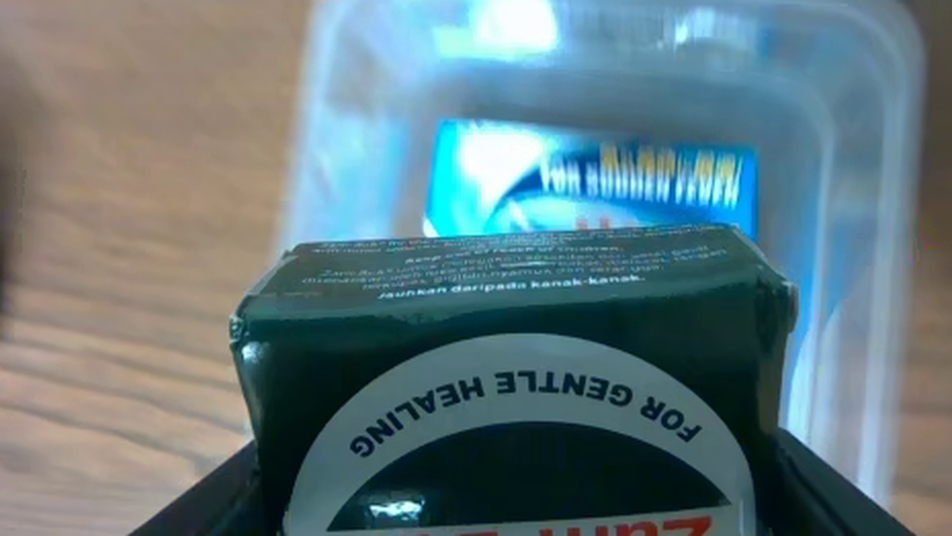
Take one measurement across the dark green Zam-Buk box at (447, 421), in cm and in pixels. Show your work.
Actual span ≈ 5.8 cm
Edge pixels: (252, 426), (778, 415)
Span in pixels = √((778 - 252)² + (426 - 415)²) = 526 px
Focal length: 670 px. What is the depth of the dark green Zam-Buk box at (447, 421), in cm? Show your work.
Depth = focal length × actual span / span in pixels = 670 × 5.8 / 526 = 7.4 cm
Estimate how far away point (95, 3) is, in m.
0.27
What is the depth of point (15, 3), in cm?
26.9
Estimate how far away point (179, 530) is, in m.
0.06
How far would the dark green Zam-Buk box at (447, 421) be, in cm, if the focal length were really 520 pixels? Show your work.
Depth = focal length × actual span / span in pixels = 520 × 5.8 / 526 = 5.7 cm
